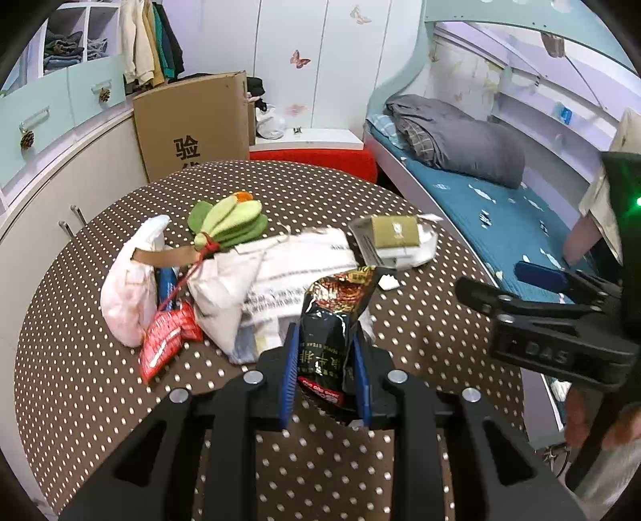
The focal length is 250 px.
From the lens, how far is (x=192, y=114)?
2.284 ft

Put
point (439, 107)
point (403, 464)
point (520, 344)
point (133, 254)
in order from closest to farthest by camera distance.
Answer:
point (403, 464), point (520, 344), point (133, 254), point (439, 107)

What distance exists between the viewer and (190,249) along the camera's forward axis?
191 mm

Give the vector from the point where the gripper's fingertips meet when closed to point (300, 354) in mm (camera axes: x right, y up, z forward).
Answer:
(-9, -3, -28)

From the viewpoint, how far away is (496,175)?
1129 mm

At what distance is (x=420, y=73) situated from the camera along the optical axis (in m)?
1.22

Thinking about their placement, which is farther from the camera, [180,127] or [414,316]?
[180,127]

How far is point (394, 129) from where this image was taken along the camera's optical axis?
130.5 centimetres

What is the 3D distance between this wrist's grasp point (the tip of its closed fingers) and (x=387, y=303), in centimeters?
8.7

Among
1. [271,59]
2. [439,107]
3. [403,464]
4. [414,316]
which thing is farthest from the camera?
[439,107]

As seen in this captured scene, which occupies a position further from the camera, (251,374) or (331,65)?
(331,65)

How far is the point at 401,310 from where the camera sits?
0.641ft

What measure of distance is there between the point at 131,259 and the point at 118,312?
0.04m

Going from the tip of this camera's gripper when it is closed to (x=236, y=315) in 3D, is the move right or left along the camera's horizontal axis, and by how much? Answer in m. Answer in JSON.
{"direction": "left", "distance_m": 0.054}

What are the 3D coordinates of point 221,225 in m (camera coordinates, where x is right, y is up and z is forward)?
(-0.095, 0.040, 0.215)

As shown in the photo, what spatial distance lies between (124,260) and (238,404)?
15.6 centimetres

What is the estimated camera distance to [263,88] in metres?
1.21

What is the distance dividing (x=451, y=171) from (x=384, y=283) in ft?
4.12

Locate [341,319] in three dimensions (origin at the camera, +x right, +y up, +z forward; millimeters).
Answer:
(8, -23, 109)

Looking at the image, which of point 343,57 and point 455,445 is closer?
point 455,445

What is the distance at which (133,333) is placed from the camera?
13.0 cm

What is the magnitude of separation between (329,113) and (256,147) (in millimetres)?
585

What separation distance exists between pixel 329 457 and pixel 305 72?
67.05 inches

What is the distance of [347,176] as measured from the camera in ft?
1.11

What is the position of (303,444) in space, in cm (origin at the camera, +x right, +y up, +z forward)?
(-1.2, -10.9, 12.3)

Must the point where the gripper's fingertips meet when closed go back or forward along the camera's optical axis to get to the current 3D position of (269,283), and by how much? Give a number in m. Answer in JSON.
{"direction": "forward", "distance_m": 0.054}

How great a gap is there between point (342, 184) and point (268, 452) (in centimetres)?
31.1
